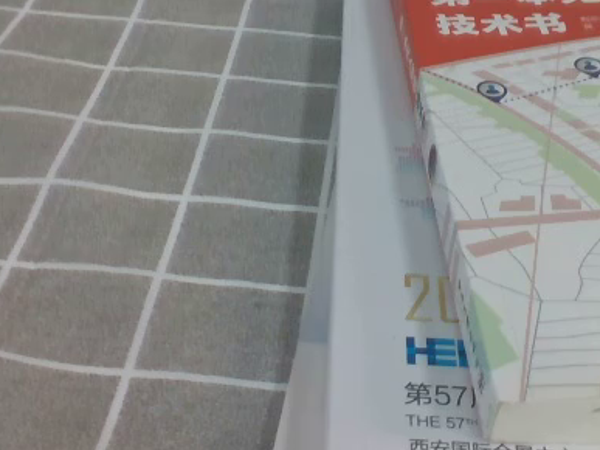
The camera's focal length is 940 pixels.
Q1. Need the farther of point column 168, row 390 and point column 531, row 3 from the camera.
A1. Point column 531, row 3.

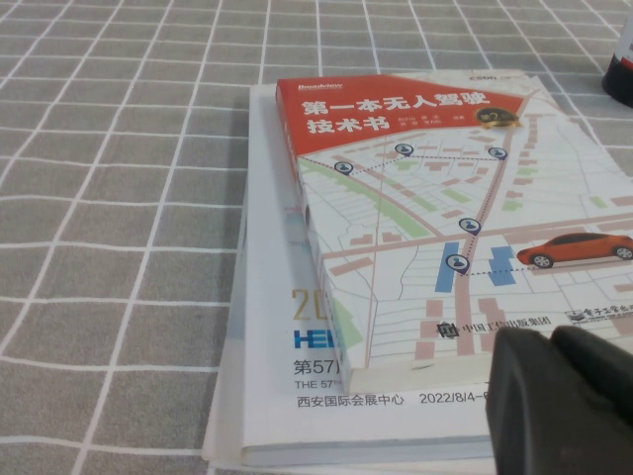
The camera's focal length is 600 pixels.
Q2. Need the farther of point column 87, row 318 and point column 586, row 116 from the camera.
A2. Point column 586, row 116.

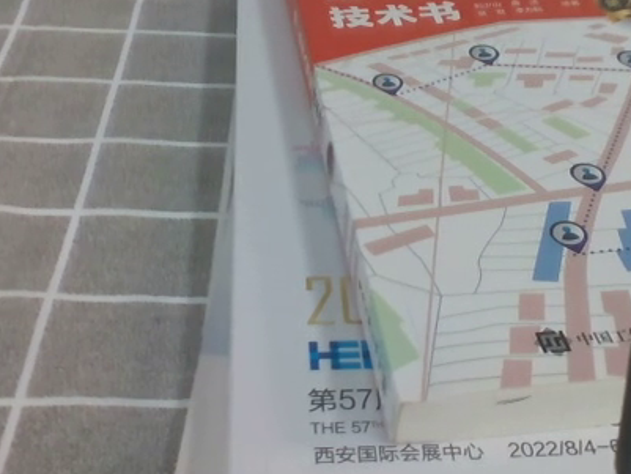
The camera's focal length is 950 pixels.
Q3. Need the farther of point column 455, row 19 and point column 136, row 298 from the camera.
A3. Point column 455, row 19.

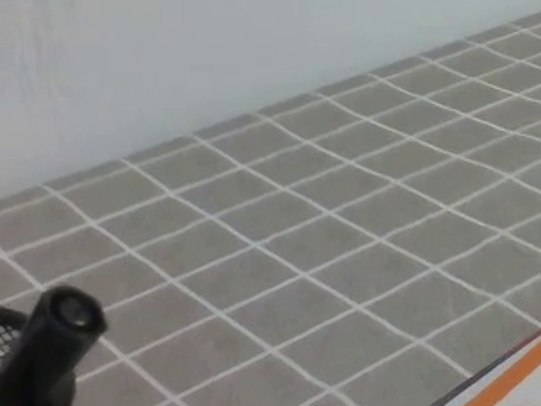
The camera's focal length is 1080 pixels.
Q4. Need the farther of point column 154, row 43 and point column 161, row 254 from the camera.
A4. Point column 154, row 43.

